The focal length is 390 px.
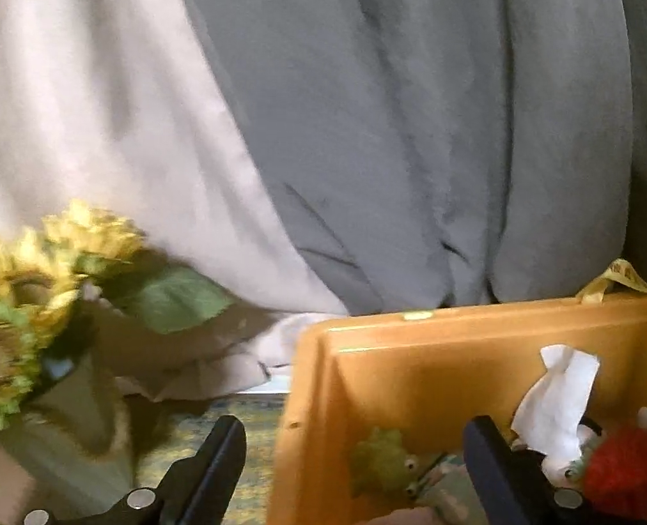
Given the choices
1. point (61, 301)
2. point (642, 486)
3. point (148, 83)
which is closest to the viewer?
point (642, 486)

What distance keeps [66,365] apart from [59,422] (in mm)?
44

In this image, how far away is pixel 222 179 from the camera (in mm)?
364

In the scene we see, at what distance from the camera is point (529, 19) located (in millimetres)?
206

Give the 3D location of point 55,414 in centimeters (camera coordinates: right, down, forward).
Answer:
(-19.8, 10.0, 22.0)

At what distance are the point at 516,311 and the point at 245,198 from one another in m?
0.266

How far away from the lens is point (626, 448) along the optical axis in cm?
15.7

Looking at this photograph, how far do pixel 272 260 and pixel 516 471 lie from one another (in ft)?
1.105

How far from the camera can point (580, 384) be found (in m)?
0.194

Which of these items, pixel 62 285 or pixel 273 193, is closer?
pixel 62 285

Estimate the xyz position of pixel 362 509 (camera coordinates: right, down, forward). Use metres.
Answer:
(0.025, 0.175, 0.239)

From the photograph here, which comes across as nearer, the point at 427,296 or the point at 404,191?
the point at 404,191

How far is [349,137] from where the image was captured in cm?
26.9

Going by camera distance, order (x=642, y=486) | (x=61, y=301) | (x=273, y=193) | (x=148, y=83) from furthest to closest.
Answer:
(x=273, y=193) > (x=148, y=83) > (x=61, y=301) > (x=642, y=486)

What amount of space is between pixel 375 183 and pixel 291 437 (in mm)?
189

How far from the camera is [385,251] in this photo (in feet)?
1.045

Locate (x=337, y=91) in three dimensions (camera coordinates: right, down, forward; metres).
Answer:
(0.007, -0.117, 0.250)

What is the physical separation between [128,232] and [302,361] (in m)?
0.186

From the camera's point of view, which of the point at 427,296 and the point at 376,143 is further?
the point at 427,296

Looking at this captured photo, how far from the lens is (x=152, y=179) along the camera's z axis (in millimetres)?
317

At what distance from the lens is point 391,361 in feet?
0.844

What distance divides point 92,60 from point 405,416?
0.394m

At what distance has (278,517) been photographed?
0.135 metres
